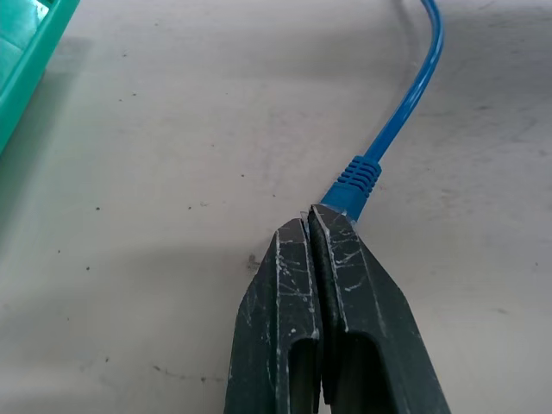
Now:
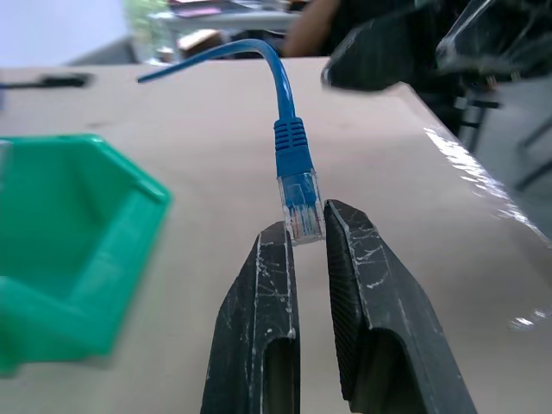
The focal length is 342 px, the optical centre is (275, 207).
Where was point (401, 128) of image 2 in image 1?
out of view
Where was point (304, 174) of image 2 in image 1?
moved
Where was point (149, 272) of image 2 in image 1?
[66, 119]
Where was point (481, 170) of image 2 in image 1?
out of view
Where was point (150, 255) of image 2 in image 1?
[67, 94]
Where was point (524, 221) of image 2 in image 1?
out of view
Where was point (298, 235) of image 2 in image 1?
moved
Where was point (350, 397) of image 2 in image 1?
on the gripper
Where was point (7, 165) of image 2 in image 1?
out of view
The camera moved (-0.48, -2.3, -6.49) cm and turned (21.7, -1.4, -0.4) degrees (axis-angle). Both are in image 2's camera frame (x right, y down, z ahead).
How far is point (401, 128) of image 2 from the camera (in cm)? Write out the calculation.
In image 1: out of view, so can't triangulate
Depth ~ 36.1 cm
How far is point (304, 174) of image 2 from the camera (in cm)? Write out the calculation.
In image 1: it moved, so can't triangulate
Depth ~ 10.7 cm
